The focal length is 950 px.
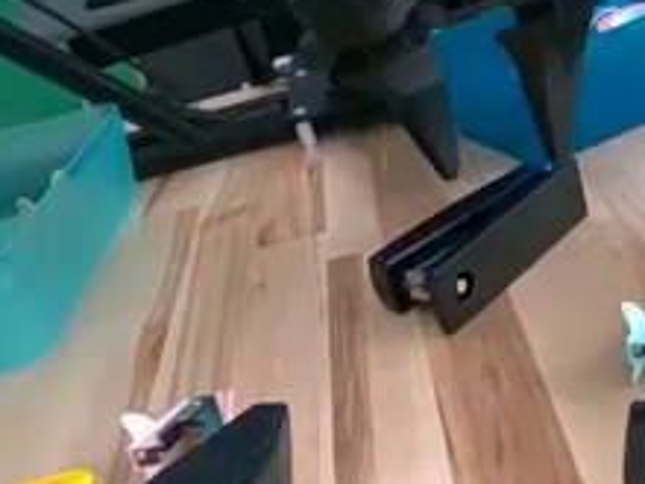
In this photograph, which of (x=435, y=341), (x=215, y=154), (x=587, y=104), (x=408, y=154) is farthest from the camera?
(x=215, y=154)

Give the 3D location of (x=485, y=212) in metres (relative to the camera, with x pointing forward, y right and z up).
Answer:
(0.472, 0.082, 0.015)

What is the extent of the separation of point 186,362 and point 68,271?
0.130 m

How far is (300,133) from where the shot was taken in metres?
0.719

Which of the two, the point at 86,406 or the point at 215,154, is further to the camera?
the point at 215,154

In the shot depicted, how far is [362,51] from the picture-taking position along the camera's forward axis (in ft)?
1.609

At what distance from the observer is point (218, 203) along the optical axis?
66.4cm

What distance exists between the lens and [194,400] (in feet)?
1.370

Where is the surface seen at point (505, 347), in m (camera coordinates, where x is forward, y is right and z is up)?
(0.407, 0.080, -0.046)

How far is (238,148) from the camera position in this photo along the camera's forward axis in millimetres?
745

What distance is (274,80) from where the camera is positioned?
2.956 feet

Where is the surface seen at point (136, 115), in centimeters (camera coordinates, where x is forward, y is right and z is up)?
(74.1, -14.1, 9.6)

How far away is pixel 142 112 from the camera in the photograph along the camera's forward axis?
73.9 cm

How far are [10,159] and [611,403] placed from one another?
0.530 meters

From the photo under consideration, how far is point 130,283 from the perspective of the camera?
0.581 m

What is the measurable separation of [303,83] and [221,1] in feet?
1.436

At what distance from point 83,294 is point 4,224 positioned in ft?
0.647

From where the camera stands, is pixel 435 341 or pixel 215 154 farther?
pixel 215 154

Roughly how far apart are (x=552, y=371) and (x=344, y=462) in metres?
0.093

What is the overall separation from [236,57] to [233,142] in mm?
453

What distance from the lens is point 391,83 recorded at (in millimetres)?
497

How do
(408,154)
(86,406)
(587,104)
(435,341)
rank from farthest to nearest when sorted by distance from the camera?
1. (408,154)
2. (587,104)
3. (86,406)
4. (435,341)
